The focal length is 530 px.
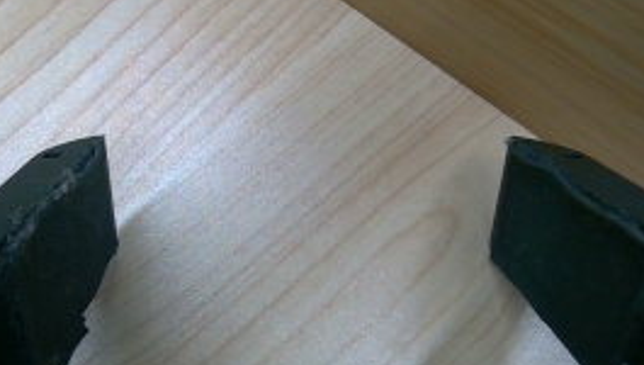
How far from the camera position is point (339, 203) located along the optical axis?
0.11m

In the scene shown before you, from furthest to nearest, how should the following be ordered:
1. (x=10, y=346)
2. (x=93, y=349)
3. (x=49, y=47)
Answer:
(x=49, y=47)
(x=93, y=349)
(x=10, y=346)

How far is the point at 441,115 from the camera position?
118 mm

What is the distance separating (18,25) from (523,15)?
109mm

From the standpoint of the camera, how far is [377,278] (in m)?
0.10

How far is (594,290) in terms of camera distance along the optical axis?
0.07 meters

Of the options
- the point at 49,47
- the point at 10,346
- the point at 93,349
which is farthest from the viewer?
the point at 49,47

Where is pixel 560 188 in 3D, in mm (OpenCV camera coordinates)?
(34, 1, 78)

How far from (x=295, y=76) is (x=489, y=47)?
0.04 metres

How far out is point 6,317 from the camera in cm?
6.0

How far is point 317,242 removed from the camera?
0.10 metres

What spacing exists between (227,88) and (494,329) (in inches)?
2.85

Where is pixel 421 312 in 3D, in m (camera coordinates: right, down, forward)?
(0.018, 0.024, 0.099)

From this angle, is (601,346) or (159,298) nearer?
(601,346)

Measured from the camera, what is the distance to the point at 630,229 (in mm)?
67

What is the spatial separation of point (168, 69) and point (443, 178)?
6.4 centimetres

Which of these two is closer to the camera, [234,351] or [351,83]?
[234,351]

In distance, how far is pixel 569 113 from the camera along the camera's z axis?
10.7 cm

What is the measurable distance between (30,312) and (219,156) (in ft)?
0.17

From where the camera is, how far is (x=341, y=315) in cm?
9.8

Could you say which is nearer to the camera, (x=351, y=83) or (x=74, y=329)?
(x=74, y=329)

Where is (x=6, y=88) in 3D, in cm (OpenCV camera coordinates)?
(-7.0, -2.1, 11.0)
